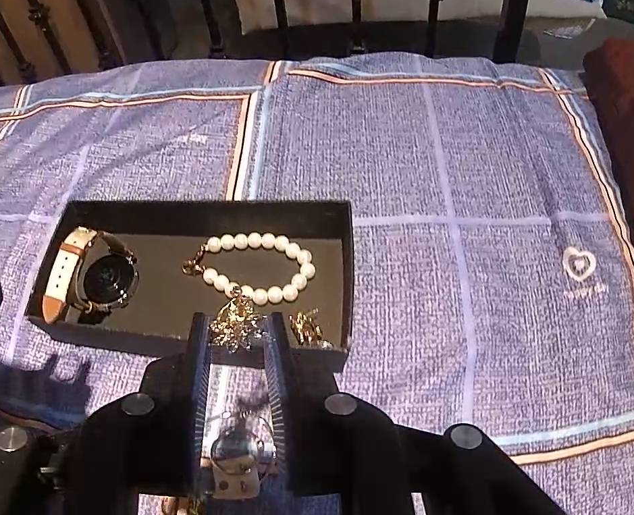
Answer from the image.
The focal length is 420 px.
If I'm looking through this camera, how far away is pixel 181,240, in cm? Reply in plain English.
Maybe 28.7 cm.

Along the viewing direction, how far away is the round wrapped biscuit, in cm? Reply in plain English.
There isn't a round wrapped biscuit in this view.

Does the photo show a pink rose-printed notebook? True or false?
false

